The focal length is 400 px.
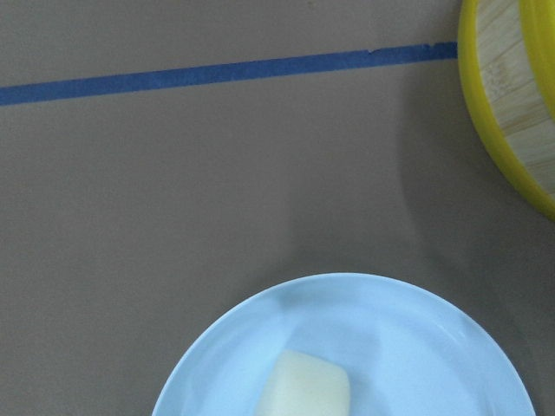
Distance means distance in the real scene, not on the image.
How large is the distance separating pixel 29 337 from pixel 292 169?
0.518 ft

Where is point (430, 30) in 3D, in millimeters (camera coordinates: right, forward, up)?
(82, 217, 97)

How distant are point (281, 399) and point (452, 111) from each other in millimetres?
172

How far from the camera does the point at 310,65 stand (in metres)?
0.214

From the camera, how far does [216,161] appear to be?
8.24 inches

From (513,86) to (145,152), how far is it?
17.7 cm

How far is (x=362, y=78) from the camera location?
214 millimetres

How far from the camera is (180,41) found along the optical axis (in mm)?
212

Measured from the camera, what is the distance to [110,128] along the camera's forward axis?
0.209 meters

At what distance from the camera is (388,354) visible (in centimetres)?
20.4

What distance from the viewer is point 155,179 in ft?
0.682

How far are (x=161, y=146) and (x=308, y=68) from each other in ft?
0.287

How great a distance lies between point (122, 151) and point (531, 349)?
0.772 ft

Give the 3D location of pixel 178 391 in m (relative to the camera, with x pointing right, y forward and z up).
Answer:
(-0.046, 0.188, -0.084)

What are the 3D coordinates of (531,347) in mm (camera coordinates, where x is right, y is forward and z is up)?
(132, 209, -72)

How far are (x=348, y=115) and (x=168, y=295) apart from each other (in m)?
0.132

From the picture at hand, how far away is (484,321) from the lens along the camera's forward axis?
209 mm

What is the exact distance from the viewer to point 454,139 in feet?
0.701
